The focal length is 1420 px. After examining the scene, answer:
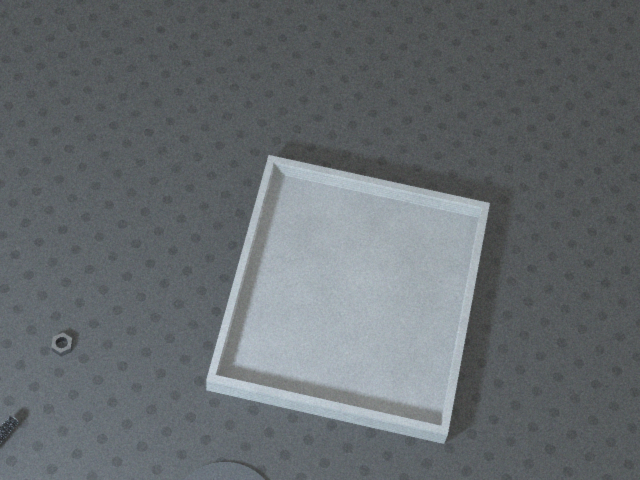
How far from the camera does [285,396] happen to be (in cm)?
116.3

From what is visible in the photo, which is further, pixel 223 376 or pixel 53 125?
pixel 53 125

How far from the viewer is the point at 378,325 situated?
122.0 cm

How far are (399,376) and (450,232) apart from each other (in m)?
0.149

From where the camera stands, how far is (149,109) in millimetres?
1315

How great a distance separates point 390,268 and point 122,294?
23.4 centimetres

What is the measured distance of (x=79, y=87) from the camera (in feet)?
4.335

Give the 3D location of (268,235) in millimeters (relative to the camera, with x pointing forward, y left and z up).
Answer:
(1255, 45, 4)

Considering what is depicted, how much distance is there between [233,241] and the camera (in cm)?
125.4

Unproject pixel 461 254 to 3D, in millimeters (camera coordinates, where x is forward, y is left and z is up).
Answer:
(1259, -125, -13)

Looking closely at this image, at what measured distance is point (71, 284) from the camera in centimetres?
122.3

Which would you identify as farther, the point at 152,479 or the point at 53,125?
the point at 53,125

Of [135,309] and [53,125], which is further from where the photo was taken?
[53,125]

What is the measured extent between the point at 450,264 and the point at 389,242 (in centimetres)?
5.7

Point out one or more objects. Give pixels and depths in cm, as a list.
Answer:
- nut (59, 339): 119.3 cm

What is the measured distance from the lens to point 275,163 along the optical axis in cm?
127.2

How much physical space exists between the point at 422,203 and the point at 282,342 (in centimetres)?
18.6

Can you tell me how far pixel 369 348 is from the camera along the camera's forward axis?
1.209m
